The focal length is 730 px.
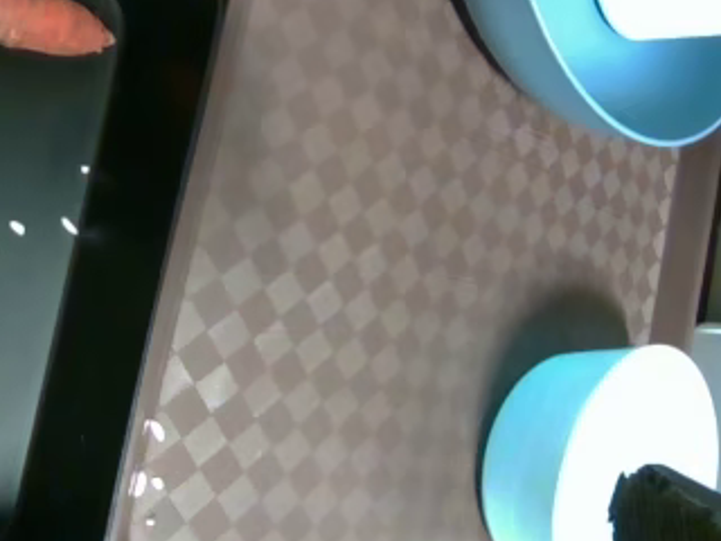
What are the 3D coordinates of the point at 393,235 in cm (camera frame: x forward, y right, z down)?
(27.7, 1.1, -1.3)

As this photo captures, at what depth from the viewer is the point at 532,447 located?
29.6 centimetres

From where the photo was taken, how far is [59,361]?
19.2cm

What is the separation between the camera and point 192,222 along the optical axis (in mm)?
220

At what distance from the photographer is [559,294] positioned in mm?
348

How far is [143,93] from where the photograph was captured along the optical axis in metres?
0.193

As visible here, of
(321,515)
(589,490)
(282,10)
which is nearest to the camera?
(282,10)

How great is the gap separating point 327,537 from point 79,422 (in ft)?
0.384

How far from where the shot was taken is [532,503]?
28.7 cm

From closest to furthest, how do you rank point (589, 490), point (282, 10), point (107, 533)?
point (107, 533), point (282, 10), point (589, 490)

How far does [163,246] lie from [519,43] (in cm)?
16.0

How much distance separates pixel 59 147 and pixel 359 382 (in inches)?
5.35

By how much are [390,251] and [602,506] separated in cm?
12.4

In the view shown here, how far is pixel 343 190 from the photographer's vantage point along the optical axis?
26.0cm

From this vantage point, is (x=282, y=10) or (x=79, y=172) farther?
(x=282, y=10)

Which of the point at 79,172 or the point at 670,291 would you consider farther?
the point at 670,291

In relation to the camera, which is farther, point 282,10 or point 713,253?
point 713,253

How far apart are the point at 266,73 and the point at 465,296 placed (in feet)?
0.411

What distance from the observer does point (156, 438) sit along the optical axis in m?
0.218

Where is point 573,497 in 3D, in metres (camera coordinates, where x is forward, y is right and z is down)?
(0.280, 0.076, 0.082)

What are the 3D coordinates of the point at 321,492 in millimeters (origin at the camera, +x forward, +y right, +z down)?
(262, -15, 79)

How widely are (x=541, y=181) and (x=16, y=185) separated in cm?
22.7

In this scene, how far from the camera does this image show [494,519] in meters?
0.311
